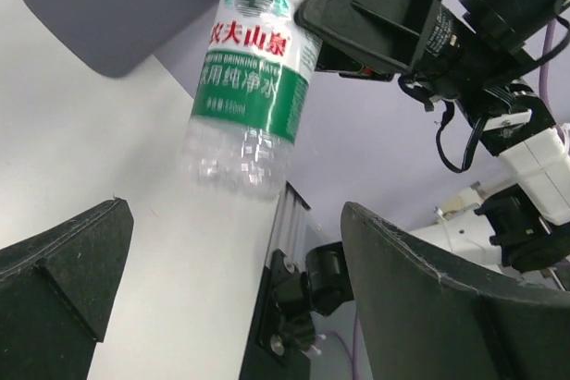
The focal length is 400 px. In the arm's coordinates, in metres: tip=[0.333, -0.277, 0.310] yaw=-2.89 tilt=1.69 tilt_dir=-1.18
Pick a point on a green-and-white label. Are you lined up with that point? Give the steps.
Green-and-white label: pixel (262, 55)
Where the gripper would land if lowered straight down: left of the image
Gap right in the image ≈ -0.003 m
Gap up in the image ≈ 0.096 m
Image right, in the arm's axes = (cos(yaw), sin(yaw)) = (cos(-2.89), sin(-2.89)) = (-0.969, -0.249)
Image up, in the arm's axes = (-sin(yaw), cos(yaw)) = (0.249, -0.969)
Move = gap right * image right + gap up * image up = -0.003 * (-0.969, -0.249) + 0.096 * (0.249, -0.969) = (0.027, -0.092) m
Goal = tip + move = (0.333, -0.277) + (0.027, -0.092) = (0.360, -0.369) m
Distance to move = sqrt(0.027^2 + (-0.092)^2) = 0.096 m
Lined up (within 0.02 m)? 0.096 >= 0.02, so no
